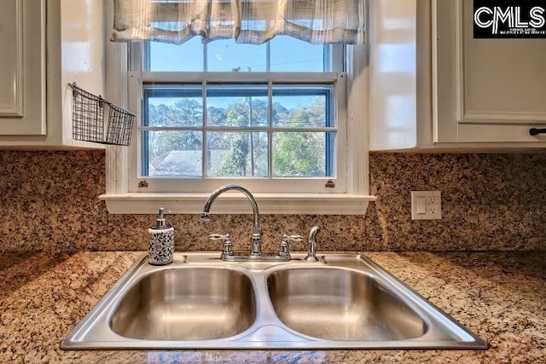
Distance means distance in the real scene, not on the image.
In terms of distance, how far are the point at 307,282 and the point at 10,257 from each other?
1.08m

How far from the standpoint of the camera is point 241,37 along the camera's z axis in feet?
4.09

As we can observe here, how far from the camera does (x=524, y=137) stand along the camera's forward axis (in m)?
0.96

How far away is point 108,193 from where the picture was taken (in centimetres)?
128

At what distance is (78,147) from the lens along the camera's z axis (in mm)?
1062

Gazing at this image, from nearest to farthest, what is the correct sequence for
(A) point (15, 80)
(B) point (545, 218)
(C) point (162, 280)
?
(A) point (15, 80)
(C) point (162, 280)
(B) point (545, 218)

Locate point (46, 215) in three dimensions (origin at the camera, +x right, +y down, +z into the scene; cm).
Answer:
(-86, 13, 128)

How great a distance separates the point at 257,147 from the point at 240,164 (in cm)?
10

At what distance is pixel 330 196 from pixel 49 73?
0.99 meters

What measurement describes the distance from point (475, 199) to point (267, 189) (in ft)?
2.70

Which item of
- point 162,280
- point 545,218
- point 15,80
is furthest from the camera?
point 545,218

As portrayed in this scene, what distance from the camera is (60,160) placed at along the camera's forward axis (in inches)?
49.9

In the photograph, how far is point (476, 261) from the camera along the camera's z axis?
3.91ft

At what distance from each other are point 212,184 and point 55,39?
0.71 metres

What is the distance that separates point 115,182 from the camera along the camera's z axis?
1290 mm

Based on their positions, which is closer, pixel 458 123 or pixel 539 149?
pixel 458 123

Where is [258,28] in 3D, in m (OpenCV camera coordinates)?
(-0.05, -0.57, 1.25)

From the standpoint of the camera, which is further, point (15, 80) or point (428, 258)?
point (428, 258)

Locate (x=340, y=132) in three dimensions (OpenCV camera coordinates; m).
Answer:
(0.28, -0.21, 1.40)

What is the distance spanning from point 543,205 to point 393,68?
0.86 m

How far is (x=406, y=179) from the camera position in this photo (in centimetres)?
131

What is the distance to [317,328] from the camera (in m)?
1.09

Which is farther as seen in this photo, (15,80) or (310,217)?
(310,217)
